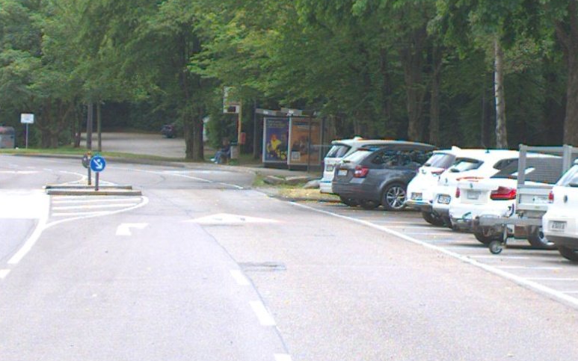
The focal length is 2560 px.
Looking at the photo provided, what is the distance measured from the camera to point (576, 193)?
34.7m

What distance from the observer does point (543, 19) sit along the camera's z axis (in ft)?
207

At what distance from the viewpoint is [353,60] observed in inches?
3028

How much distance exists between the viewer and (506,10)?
53412 mm

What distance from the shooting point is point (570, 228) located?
3451cm

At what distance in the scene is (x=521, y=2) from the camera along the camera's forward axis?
175 feet
